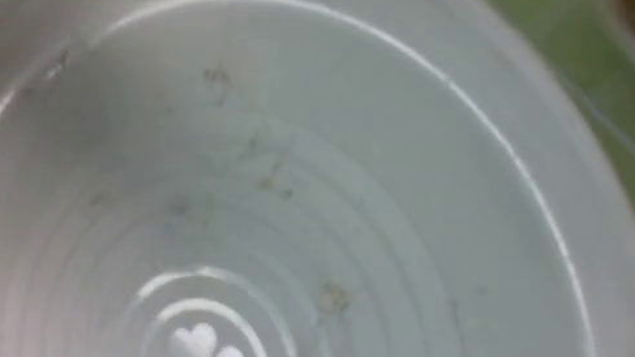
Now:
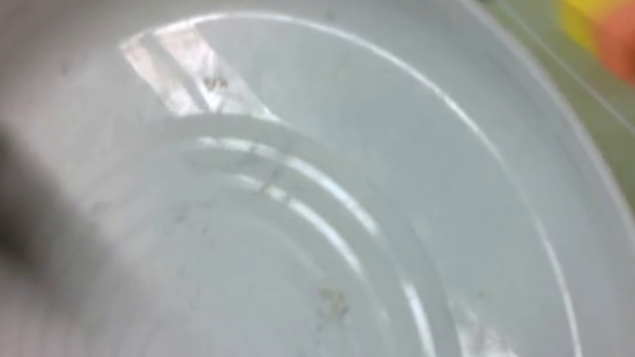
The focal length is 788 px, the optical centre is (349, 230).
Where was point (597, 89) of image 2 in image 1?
out of view
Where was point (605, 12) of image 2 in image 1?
out of view
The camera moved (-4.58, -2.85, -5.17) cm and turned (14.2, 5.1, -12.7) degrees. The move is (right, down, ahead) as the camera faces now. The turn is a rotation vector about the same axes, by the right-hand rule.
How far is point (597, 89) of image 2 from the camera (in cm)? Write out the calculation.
Same point in image 1: out of view, so can't triangulate
Estimated depth: about 52.0 cm
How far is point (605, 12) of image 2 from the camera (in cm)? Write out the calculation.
Same point in image 1: out of view, so can't triangulate
Estimated depth: about 50.9 cm
